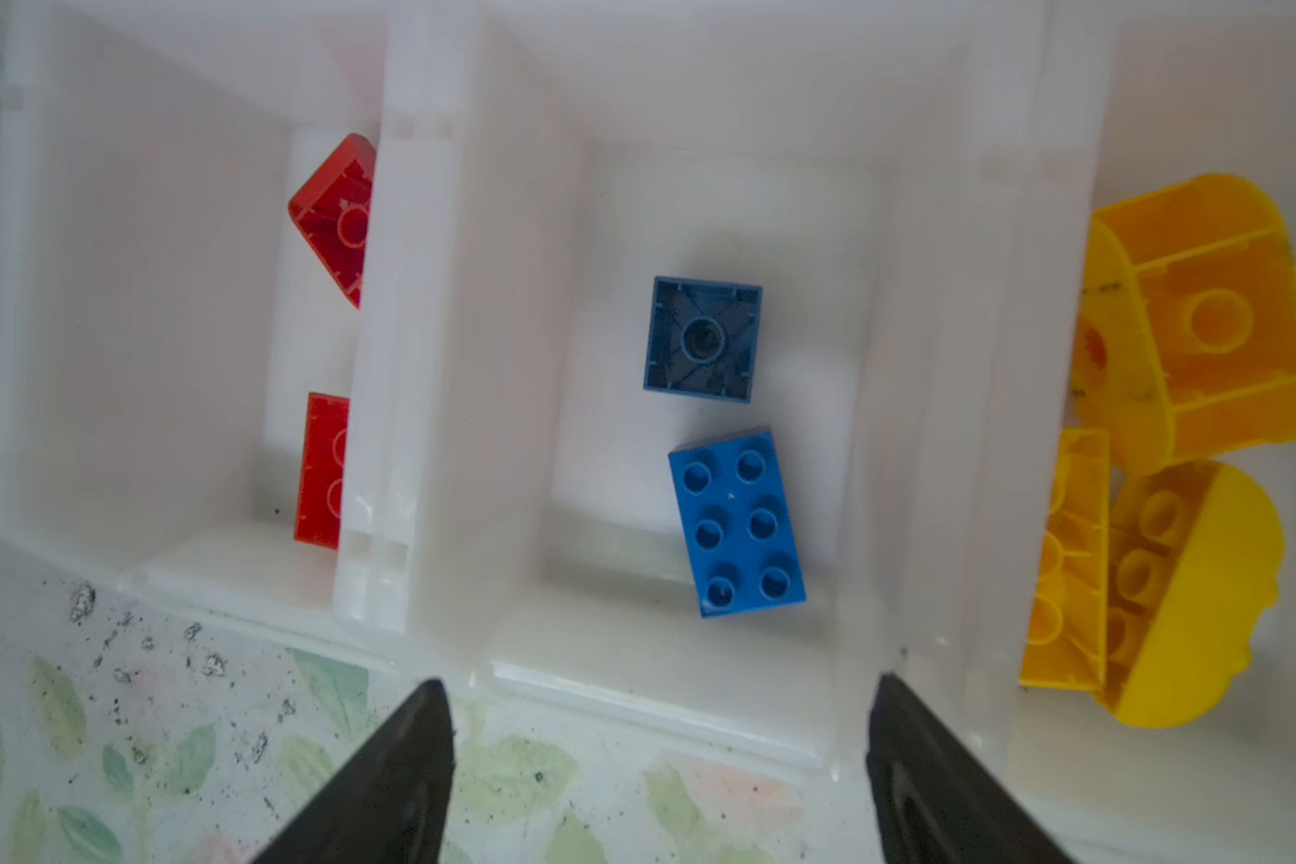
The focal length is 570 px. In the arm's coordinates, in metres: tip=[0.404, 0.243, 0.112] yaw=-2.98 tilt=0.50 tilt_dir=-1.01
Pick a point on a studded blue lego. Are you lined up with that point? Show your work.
Studded blue lego: pixel (729, 476)
Going straight down, the gripper lands at: (715, 558)
Offset right in the picture ≈ 0.004 m
Offset up in the picture ≈ 0.023 m
Picture right, in the arm's axes = (cos(yaw), sin(yaw)) = (cos(-2.98), sin(-2.98)) = (-0.987, -0.161)
Picture up, in the arm's axes = (-sin(yaw), cos(yaw)) = (0.161, -0.987)
Move = offset right · picture right + offset up · picture up = 0.004 · (-0.987, -0.161) + 0.023 · (0.161, -0.987) = (0.000, -0.023) m
Target = tip + move = (0.404, 0.243) + (0.000, -0.023) = (0.404, 0.220) m
Length of the move = √(0.000² + (-0.023)²) = 0.023 m
Lined up (within 0.02 m)? 0.023 ≥ 0.02, so no
